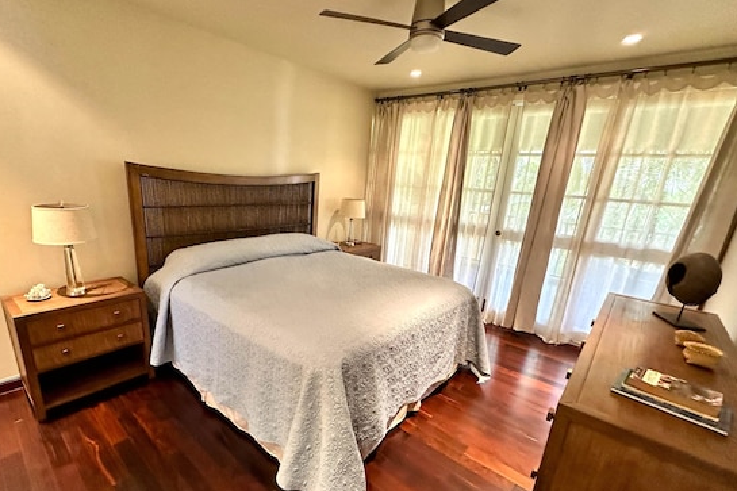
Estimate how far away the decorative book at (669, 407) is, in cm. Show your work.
Opposite edges: (618, 379), (732, 424)
Real size ≈ 32.3 cm
Size in the image = √((732 - 618)² + (424 - 379)²) = 123 px
Focal length ≈ 340 px
Distance = focal length × real size / size in the image = 340 × 32.3 / 123 = 89.3 cm
